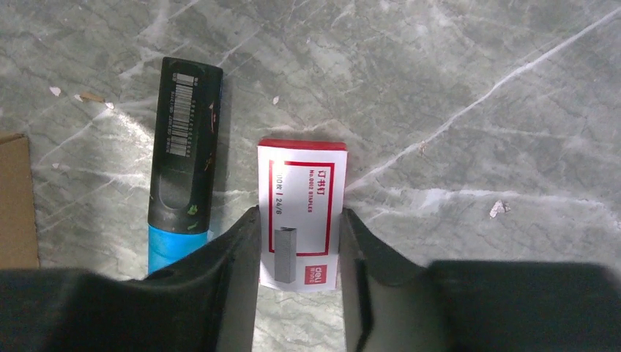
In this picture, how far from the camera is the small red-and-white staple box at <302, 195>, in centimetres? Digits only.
13.3
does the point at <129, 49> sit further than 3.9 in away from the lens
Yes.
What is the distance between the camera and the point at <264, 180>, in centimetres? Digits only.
13.1
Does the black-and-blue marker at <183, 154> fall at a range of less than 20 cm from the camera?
Yes.
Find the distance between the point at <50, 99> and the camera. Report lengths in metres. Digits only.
0.140
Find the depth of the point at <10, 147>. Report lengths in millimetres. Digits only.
137
